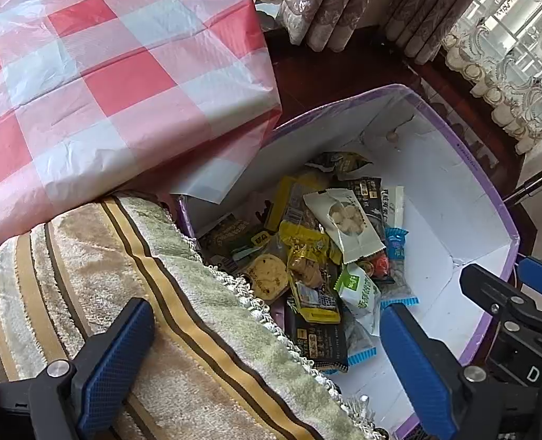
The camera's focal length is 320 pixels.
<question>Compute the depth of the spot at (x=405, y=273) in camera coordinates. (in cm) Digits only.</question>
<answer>37.3</answer>
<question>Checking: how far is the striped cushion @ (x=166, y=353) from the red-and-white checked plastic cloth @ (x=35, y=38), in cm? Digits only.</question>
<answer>27.7</answer>
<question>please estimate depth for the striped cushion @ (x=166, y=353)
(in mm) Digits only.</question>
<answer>102</answer>
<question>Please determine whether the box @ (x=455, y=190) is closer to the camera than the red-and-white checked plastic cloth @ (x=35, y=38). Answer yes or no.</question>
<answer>No.</answer>
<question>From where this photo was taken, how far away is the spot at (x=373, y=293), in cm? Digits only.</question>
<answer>29.9</answer>
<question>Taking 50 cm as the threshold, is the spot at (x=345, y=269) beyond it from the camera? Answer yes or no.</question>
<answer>No.</answer>
